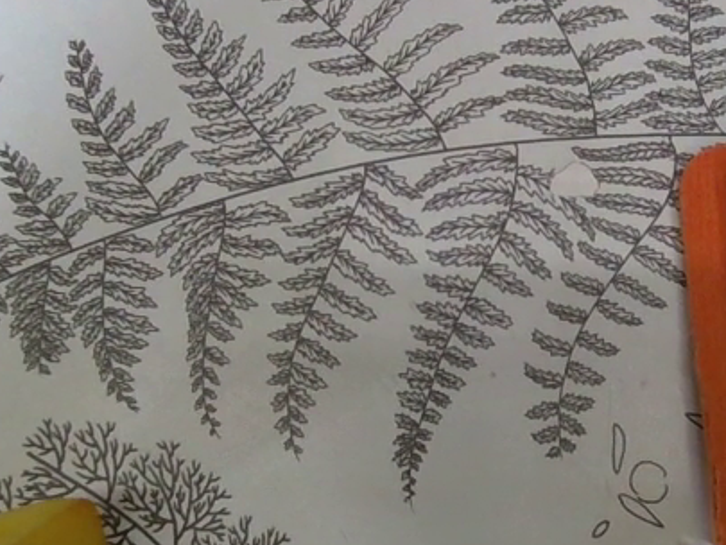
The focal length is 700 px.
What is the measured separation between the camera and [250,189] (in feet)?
0.37

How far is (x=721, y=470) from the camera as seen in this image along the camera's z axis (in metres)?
0.10

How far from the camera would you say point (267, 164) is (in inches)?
4.50

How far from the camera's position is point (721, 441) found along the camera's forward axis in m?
0.10

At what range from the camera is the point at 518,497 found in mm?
100

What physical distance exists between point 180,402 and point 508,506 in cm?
5.1

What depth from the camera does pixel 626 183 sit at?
108mm

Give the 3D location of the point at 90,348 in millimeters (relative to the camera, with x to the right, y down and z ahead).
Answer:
(-41, 12, 111)

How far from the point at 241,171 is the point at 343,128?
1.8 cm

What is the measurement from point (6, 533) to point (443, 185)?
0.07m

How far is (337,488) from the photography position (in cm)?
10.3

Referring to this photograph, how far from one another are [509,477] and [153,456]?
53 millimetres

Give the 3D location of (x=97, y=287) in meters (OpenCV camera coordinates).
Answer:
(-0.041, 0.002, 0.113)

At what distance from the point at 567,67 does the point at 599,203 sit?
2.4cm

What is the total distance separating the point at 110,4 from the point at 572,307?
0.303 ft

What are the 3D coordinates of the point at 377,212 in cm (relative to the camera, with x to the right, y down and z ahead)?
(0.2, -0.9, 11.1)

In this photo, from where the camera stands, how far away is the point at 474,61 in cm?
11.5

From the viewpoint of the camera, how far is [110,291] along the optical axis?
0.11 metres
